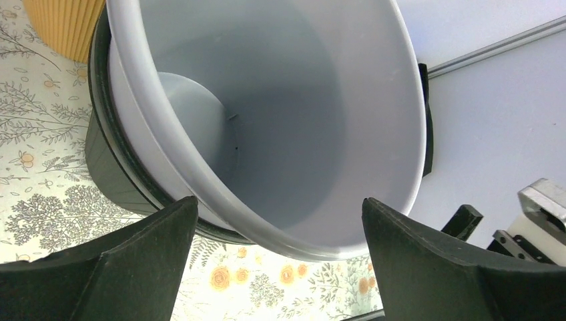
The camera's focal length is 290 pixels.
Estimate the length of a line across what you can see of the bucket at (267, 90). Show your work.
True size ≈ 22.7 cm
Edges: (123, 130), (424, 130)
Size in the image = 424 - 123 = 301 px
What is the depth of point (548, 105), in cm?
74.5
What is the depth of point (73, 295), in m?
0.061
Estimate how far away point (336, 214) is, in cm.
26.0
